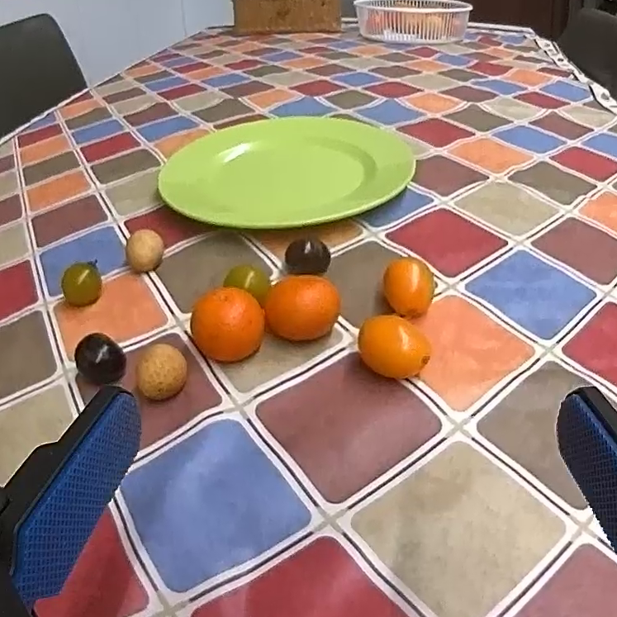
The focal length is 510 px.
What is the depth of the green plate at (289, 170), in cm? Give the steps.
Real size: about 21.8 cm
Edge pixels: (159, 179), (414, 166)
Size in the image = sqrt((414 - 159)^2 + (179 - 166)^2) = 255 px
Distance from the camera = focal length * real size / size in the image = 510 * 21.8 / 255 = 43.6 cm
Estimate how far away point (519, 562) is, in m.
0.16
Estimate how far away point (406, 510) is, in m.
0.19
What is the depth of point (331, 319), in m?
0.27
